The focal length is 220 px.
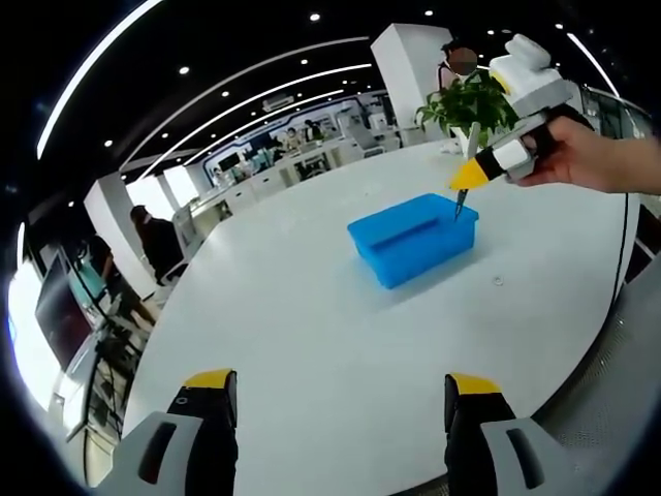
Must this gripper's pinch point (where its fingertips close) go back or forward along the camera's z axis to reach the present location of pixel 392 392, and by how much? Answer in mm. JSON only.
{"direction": "forward", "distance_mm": 59}

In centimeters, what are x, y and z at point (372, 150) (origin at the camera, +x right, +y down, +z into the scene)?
(32.3, -125.7, 207.1)

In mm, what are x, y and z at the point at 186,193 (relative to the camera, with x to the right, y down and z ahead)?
(-3913, -1879, 4241)

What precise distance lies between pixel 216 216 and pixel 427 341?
12.237ft

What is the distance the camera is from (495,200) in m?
0.364

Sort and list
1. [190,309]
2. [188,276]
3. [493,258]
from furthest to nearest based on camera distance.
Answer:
[188,276] > [190,309] > [493,258]

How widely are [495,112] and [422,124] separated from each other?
26.4 cm

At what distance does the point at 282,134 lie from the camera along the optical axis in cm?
434.7

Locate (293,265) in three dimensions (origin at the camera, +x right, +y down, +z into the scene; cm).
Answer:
(-9.2, -0.6, 40.9)

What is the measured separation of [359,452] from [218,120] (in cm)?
559.8

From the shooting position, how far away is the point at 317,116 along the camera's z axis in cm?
428.0

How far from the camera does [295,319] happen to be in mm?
292

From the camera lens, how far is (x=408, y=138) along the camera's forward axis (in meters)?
2.713

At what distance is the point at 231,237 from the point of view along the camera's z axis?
72.3cm

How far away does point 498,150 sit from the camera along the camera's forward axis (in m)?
0.135

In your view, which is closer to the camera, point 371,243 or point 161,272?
point 371,243

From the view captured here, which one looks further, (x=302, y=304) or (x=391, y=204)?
(x=391, y=204)

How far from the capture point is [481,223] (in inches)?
12.65

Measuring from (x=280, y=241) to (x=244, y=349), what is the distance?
0.310 m

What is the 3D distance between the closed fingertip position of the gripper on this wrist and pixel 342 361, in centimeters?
11.2

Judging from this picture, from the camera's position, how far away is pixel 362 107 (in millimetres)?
4318

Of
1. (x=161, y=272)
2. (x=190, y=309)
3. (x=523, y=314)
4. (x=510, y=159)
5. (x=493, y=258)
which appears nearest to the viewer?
(x=510, y=159)

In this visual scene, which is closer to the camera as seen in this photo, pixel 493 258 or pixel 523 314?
pixel 523 314

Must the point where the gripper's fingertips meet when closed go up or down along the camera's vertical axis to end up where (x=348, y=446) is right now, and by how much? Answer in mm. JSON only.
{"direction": "down", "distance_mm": 97}

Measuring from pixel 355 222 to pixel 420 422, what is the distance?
0.283m

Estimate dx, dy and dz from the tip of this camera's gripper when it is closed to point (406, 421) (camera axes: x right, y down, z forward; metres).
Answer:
(0.052, 0.072, 0.033)

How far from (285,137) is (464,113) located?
4986mm
